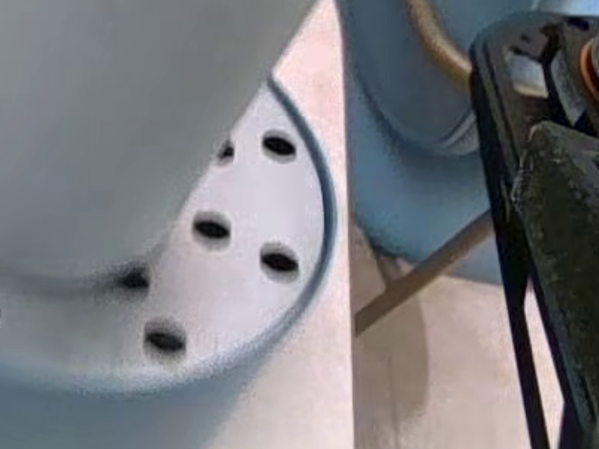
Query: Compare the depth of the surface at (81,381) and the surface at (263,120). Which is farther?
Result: the surface at (263,120)
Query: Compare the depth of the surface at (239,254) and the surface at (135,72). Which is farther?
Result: the surface at (239,254)
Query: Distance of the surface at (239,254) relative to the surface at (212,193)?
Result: 1.6 cm
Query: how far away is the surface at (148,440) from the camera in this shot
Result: 19.3 cm
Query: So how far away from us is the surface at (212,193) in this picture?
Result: 20.5 cm
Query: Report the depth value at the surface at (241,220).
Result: 20.3 cm
